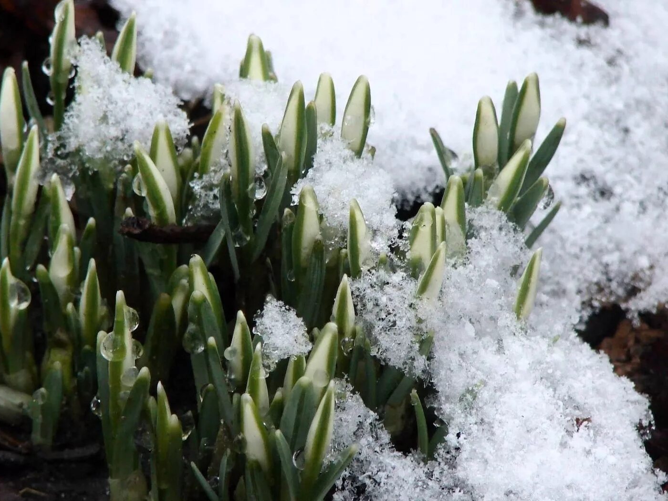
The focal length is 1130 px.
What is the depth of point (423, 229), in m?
0.244
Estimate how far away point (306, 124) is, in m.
0.259
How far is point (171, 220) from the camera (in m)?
0.264
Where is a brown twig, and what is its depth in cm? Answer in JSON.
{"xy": [164, 232], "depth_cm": 26.2}
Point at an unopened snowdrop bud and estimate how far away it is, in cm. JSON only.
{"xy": [23, 197], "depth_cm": 27.3}
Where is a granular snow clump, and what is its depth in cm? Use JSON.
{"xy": [111, 115], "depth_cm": 28.2}
